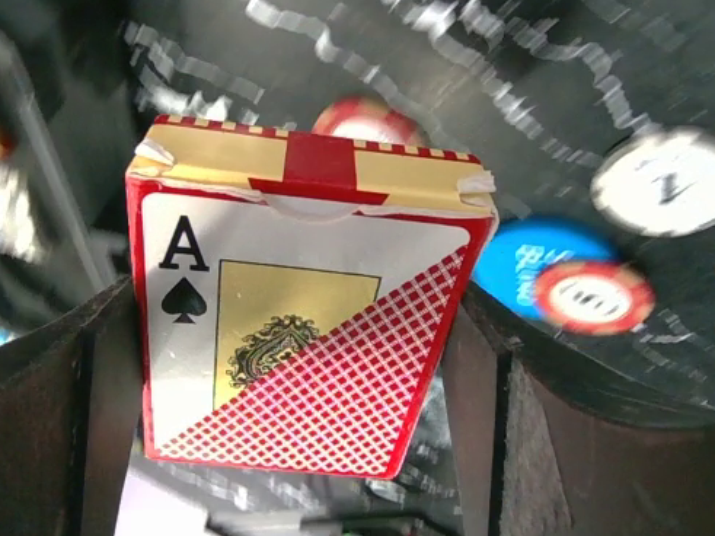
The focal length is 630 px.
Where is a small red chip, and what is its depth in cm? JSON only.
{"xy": [593, 294], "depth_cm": 22.1}
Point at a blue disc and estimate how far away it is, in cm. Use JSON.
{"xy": [536, 242], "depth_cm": 21.8}
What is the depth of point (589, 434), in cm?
6.3
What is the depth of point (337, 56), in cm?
19.5
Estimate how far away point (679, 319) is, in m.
0.229
